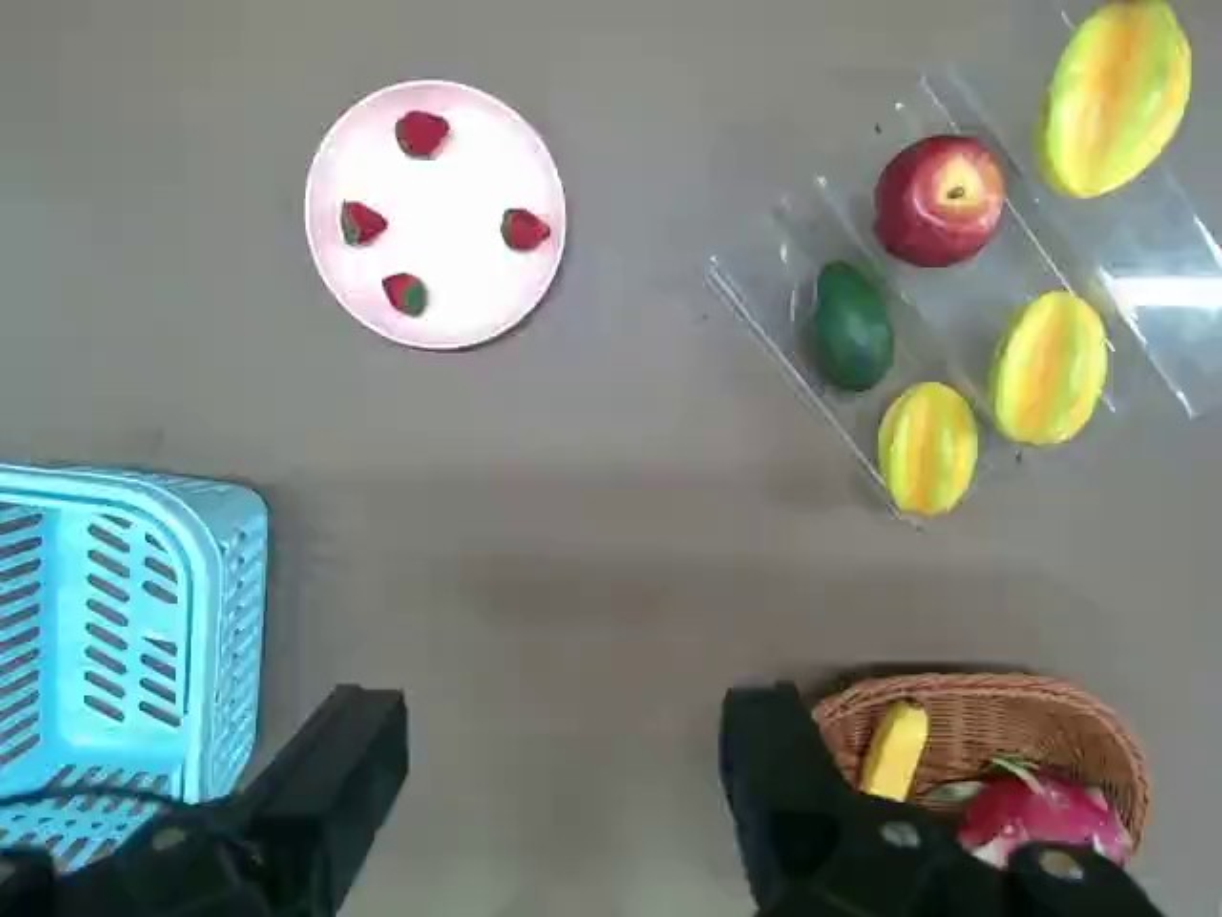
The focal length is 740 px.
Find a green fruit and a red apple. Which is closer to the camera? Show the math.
Green fruit: pixel (846, 339), depth ≈ 53.6 cm
Red apple: pixel (940, 195), depth ≈ 44.9 cm
Depths: 44.9 < 53.6
Answer: red apple
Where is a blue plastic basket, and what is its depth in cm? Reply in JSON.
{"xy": [134, 574], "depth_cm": 61.7}
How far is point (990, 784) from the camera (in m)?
0.654
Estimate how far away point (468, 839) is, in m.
0.681
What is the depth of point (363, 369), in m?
0.601
